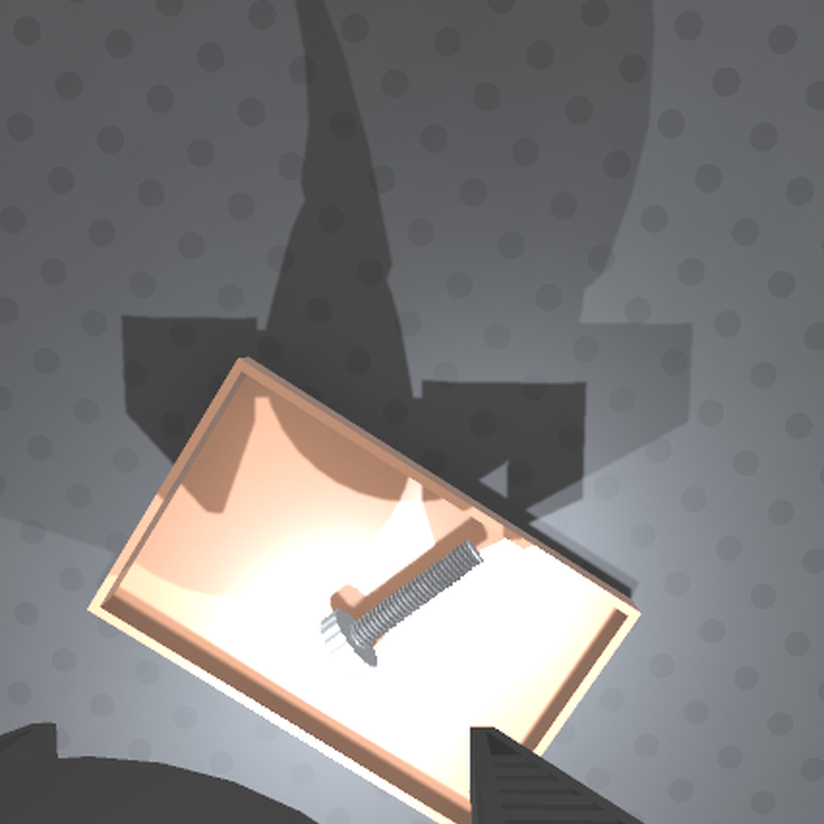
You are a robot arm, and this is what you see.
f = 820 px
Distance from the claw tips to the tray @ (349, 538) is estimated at 85 millimetres.
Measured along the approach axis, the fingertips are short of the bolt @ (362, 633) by 69 millimetres.
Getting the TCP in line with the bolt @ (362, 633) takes 13 millimetres right and 1 millimetre up.
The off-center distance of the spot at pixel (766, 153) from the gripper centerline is 120 millimetres right.
